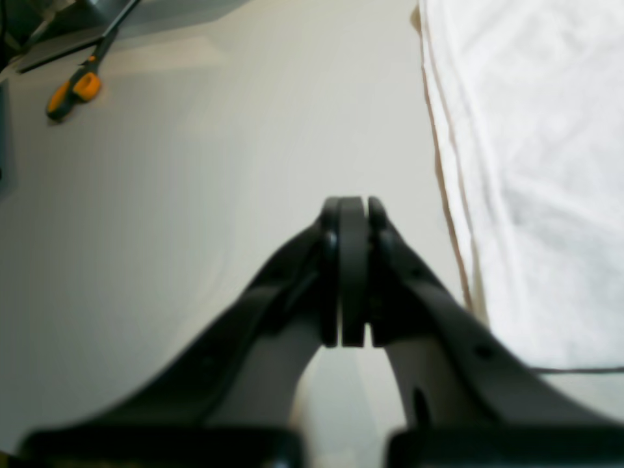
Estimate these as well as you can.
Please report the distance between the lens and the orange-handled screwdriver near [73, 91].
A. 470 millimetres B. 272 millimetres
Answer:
A
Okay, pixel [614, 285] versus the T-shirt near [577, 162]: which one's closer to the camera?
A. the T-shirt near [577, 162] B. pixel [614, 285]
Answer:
B
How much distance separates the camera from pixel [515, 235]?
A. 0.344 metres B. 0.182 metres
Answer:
B
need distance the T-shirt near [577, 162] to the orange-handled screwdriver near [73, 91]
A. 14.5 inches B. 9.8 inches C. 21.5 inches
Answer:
C
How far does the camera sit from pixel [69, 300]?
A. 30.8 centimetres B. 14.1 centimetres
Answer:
A
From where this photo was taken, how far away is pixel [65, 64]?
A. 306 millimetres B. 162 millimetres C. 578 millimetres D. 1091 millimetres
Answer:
C
